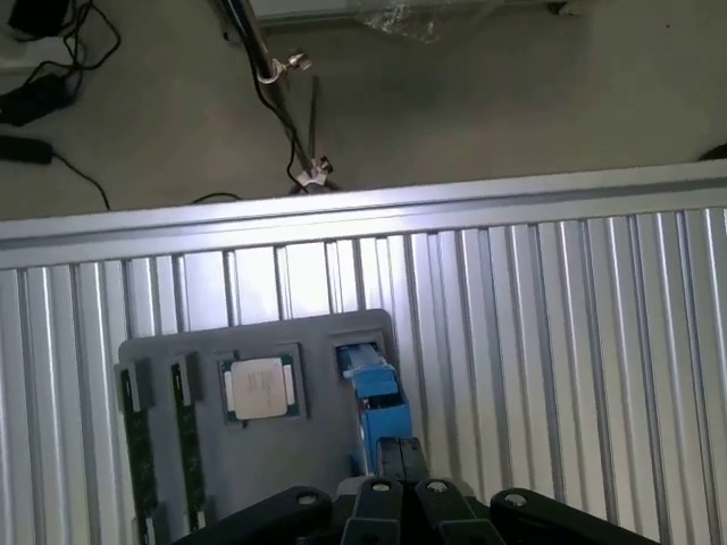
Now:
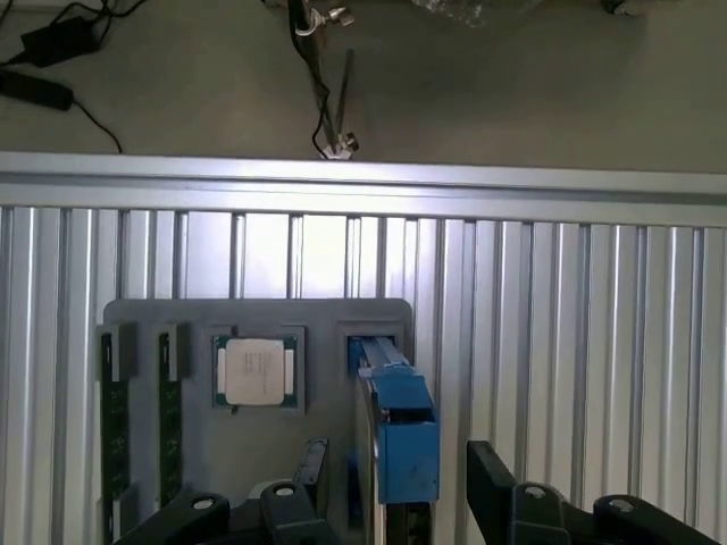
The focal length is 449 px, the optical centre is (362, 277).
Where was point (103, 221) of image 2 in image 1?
[109, 272]
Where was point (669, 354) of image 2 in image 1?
[621, 328]
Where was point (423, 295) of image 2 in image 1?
[399, 303]
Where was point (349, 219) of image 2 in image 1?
[326, 244]
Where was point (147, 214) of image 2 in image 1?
[147, 260]
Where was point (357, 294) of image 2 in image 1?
[341, 309]
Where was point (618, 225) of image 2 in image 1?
[562, 221]
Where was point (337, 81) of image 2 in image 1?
[306, 107]
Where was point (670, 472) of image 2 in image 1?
[635, 432]
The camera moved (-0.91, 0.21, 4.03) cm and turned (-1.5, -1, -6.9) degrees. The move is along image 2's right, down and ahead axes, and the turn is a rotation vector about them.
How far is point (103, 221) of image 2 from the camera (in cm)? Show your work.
In image 1: (109, 272)
Lens distortion: small
Corrected for the turn = (109, 272) rotated by (1.5, 1, 6.9) degrees = (122, 231)
Parallax in x = 122 - 103 = 19 px
Pixels from centre = 122 - 362 = -240 px
Depth = (focal length × move right - pixels from centre × move ahead) / parallax = (449 × (-0.91) - (-240) × 4.03) / 19 = (-408.59 - (-967.2)) / 19 = 558.61 / 19 = 29.4 cm
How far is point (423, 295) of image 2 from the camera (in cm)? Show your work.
In image 1: (399, 303)
Lens distortion: small
Corrected for the turn = (399, 303) rotated by (1.5, 1, 6.9) degrees = (404, 296)
Parallax in x = 404 - 423 = -19 px
Pixels from centre = 404 - 362 = 42 px
Depth = (focal length × move right - pixels from centre × move ahead) / parallax = (449 × (-0.91) - 42 × 4.03) / (-19) = (-408.59 - 169.26) / (-19) = -577.85 / (-19) = 30.4 cm
